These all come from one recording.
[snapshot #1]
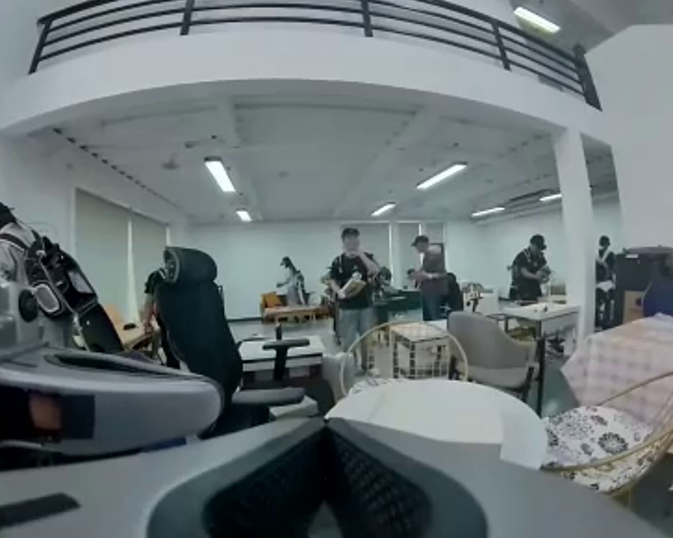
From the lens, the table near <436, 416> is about 0.5 metres away.
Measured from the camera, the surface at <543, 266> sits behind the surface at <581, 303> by 1.4 metres.
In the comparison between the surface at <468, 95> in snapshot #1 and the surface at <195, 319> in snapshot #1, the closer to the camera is the surface at <195, 319> in snapshot #1.
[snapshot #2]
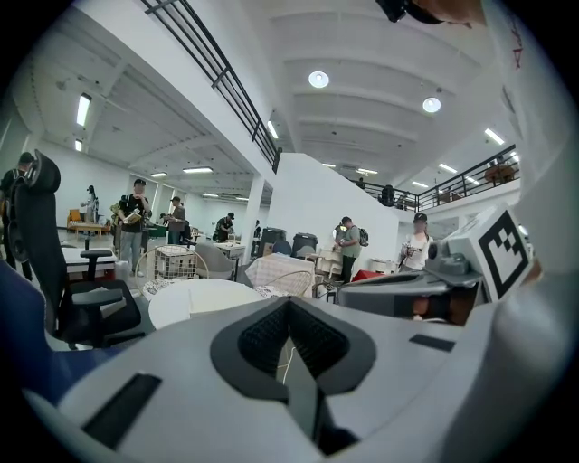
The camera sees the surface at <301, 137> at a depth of 5.9 metres.
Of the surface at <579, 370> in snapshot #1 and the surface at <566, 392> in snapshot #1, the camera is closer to the surface at <579, 370> in snapshot #1.
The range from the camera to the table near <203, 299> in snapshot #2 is 0.4 metres.
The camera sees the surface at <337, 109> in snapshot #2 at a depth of 3.8 metres.
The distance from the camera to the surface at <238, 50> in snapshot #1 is 1.7 metres.
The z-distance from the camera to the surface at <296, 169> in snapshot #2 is 4.1 metres.
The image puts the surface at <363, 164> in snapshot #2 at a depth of 6.9 metres.
